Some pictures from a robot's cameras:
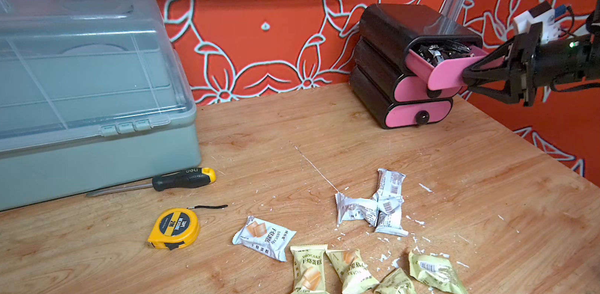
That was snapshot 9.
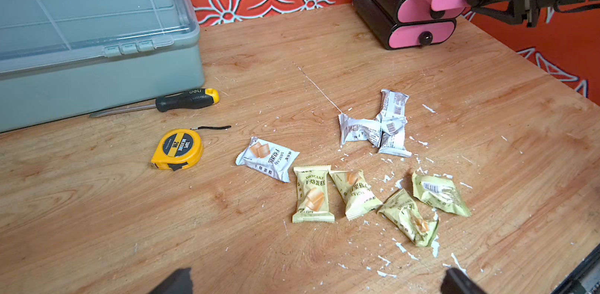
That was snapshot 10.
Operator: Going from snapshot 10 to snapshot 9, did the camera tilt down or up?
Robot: up
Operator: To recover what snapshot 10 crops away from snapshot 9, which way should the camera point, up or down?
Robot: up
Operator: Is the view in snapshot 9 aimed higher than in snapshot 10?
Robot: yes
